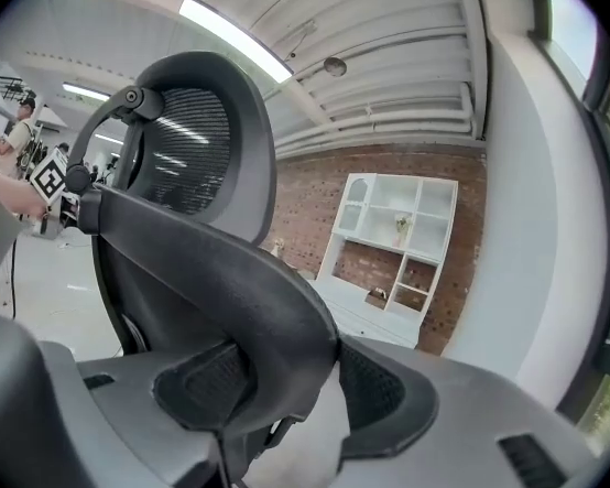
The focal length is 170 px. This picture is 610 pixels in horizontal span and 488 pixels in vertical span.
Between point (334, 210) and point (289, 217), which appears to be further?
point (289, 217)

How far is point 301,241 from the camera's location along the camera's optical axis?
7.699ft

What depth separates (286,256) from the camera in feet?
8.11

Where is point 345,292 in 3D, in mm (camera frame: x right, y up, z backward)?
(383, -454, -1514)

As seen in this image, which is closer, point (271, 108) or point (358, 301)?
point (358, 301)

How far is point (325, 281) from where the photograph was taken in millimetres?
1711

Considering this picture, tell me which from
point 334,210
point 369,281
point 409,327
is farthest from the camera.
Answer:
point 334,210

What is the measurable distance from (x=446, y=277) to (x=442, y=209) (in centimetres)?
59.0

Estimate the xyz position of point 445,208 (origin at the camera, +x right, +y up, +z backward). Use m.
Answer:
(1.248, 0.324, -1.243)

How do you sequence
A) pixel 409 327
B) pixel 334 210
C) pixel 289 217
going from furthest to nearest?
1. pixel 289 217
2. pixel 334 210
3. pixel 409 327

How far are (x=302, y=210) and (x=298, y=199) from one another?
225 mm

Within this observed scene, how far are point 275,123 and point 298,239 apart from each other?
2080 mm

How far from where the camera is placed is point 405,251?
123.0 cm

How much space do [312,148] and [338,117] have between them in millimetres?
602

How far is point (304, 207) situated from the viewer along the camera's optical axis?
8.029 ft

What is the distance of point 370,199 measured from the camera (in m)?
1.48

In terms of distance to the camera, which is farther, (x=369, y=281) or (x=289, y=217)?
(x=289, y=217)

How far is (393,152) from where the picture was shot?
5.736 ft

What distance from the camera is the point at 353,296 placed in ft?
4.71

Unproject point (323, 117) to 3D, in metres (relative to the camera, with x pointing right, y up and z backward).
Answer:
(0.278, 1.789, -2.055)

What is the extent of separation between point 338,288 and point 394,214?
0.87 m

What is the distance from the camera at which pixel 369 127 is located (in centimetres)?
167.2

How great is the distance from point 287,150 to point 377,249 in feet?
7.18
